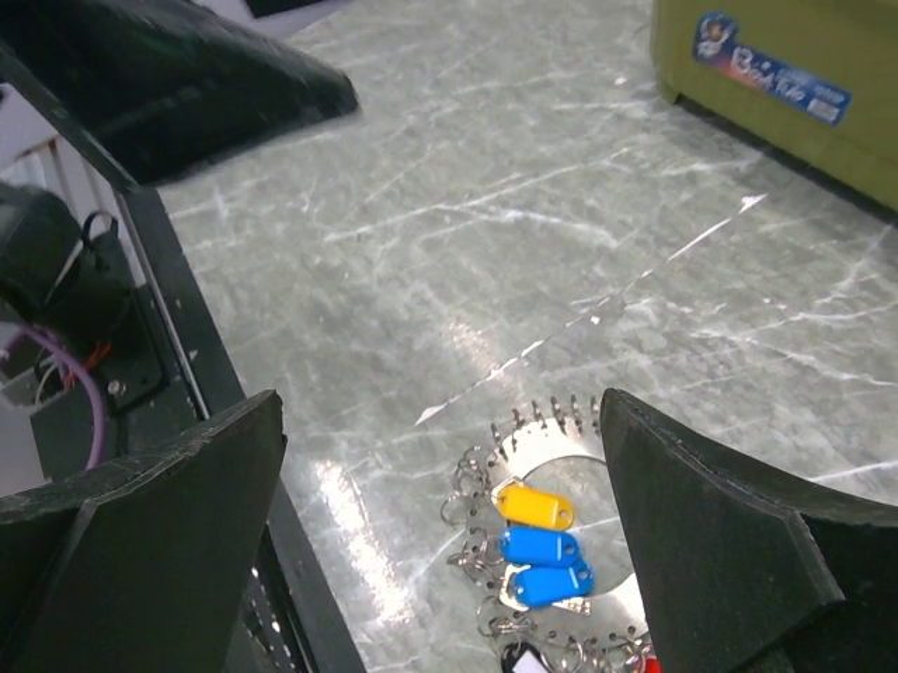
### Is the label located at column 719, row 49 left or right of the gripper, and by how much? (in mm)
right 194

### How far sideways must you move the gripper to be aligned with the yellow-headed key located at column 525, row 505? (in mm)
right 47

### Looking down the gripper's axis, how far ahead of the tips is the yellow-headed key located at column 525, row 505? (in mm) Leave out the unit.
59

